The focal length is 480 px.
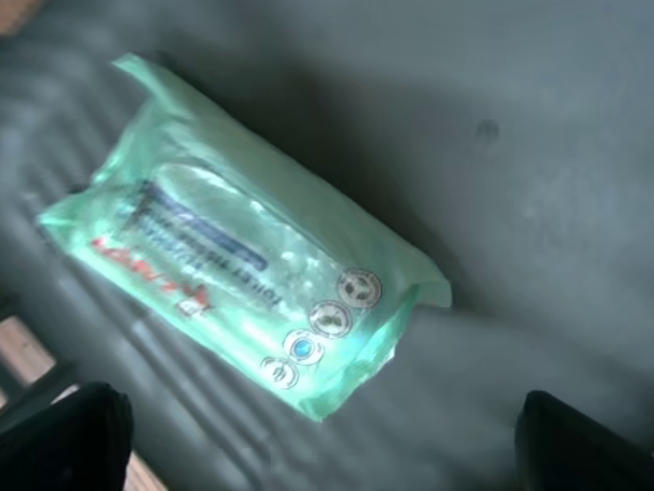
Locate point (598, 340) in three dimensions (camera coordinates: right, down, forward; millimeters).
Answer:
(93, 32, 164)

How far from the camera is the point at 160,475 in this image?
0.201m

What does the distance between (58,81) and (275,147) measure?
82 mm

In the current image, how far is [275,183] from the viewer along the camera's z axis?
15.0 centimetres

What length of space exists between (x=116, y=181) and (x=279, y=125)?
2.29 inches

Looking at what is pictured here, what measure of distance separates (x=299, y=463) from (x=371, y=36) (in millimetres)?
171

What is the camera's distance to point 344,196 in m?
0.162

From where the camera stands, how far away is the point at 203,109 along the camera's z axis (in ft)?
0.502

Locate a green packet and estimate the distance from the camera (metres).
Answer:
(244,296), 0.158 metres

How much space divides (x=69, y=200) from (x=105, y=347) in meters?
0.063

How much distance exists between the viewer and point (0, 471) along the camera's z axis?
6.1 cm

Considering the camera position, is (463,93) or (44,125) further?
(44,125)

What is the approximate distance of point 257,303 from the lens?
15.8 cm

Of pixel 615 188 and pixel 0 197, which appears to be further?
pixel 0 197

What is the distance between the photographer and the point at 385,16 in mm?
146

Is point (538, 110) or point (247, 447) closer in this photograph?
point (538, 110)

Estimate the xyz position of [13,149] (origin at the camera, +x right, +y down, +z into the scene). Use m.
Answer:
(-0.118, -0.036, 0.176)

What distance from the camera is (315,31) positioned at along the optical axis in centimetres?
15.1
